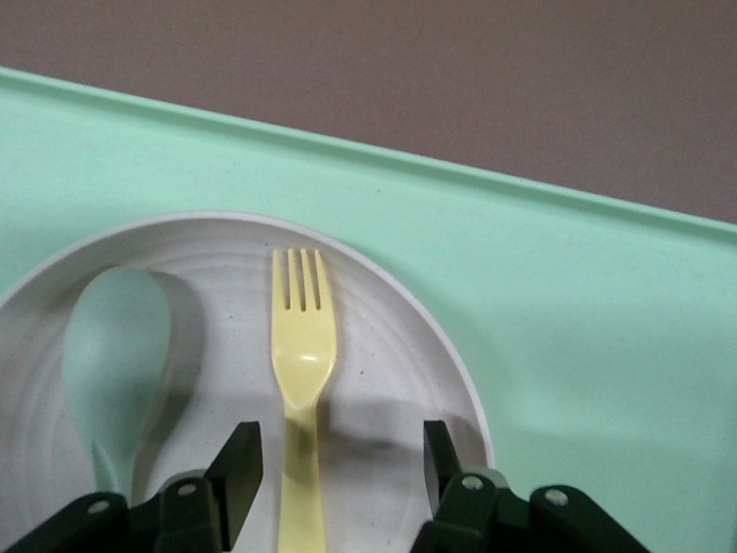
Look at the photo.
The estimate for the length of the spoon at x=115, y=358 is 72 millimeters.
